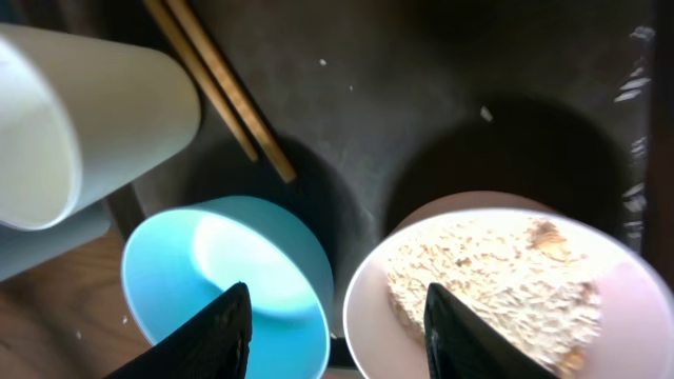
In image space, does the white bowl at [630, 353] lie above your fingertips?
no

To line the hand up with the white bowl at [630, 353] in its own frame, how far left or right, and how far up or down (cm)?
right by 11.8, then down by 4.4

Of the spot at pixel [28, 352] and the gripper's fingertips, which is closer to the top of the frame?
the gripper's fingertips

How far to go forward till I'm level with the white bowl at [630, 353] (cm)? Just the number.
2.4

